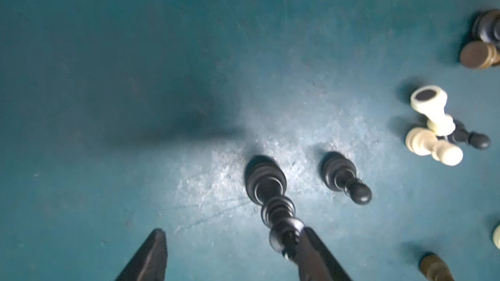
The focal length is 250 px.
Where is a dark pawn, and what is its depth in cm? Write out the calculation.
Location: (340, 178)
Opposite edges: (322, 161), (371, 197)
Size in the image = sqrt((371 - 322)**2 + (197 - 161)**2) = 61 px
Real size ~ 3.3 cm
Distance = focal length * real size / size in the image = 250 * 3.3 / 61 = 13.5 cm
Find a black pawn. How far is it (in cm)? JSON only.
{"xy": [495, 26], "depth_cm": 14.4}
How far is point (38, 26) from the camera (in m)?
0.135
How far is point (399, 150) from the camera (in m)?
0.164
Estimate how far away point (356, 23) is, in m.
0.149
